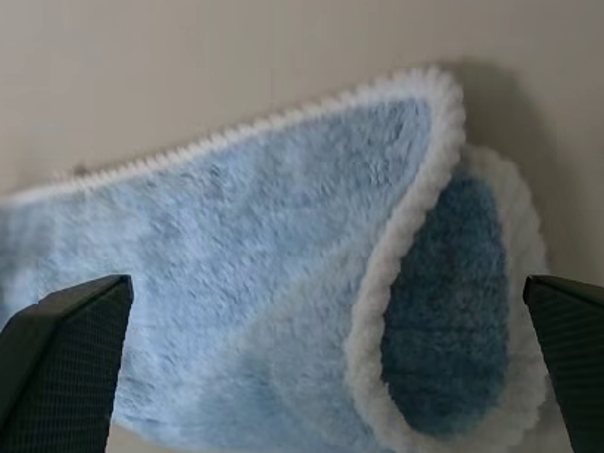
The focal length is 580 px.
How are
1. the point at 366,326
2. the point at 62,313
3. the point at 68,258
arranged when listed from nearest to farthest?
the point at 62,313
the point at 366,326
the point at 68,258

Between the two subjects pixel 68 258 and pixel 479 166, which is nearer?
pixel 479 166

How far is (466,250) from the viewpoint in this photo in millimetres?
136

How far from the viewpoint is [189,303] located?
0.20 meters

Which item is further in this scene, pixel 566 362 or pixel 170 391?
pixel 170 391

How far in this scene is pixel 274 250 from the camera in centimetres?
17.8

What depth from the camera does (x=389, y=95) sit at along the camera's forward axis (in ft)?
0.52

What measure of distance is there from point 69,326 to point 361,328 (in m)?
0.07

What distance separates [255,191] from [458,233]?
0.07 metres

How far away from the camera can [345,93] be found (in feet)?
0.58

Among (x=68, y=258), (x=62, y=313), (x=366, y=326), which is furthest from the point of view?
(x=68, y=258)

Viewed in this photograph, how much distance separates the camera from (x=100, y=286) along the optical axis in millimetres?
90

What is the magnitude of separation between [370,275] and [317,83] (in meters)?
0.09

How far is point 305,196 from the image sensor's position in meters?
0.17

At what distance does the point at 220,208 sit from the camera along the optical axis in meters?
0.20

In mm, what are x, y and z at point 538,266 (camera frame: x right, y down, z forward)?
(51, 9, 129)

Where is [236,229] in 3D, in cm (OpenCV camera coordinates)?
(-2.2, 0.1, 19.1)

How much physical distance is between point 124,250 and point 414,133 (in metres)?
0.14

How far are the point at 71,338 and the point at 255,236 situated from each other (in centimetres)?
11.4

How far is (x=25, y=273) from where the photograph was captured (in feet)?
1.02

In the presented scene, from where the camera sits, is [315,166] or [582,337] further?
[315,166]

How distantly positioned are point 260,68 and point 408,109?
7.7cm

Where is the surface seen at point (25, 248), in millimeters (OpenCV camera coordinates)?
(-154, 12, 314)
